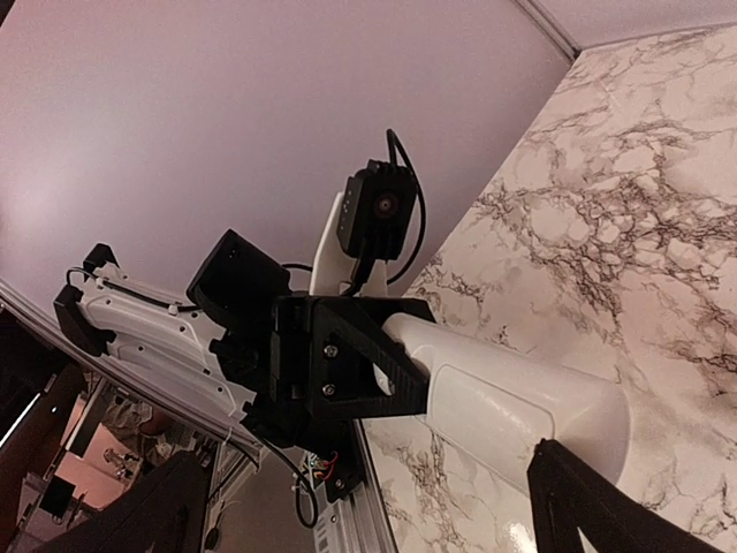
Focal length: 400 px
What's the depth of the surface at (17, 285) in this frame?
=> approx. 58.1 cm
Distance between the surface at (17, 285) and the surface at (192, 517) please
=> approx. 80.5 cm
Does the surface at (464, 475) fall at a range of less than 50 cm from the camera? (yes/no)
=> yes
